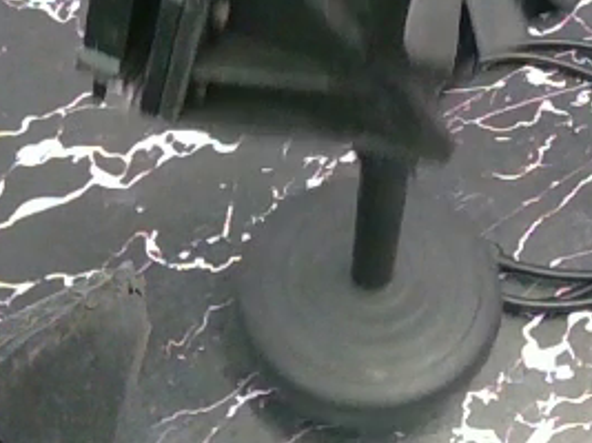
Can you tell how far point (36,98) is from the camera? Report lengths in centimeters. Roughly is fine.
50
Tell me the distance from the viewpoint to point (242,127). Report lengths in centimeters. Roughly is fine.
27
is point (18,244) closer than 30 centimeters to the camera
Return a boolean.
False
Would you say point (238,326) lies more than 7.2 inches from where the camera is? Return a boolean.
True
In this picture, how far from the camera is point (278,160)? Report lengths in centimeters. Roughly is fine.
48
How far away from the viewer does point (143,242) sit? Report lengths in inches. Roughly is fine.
18
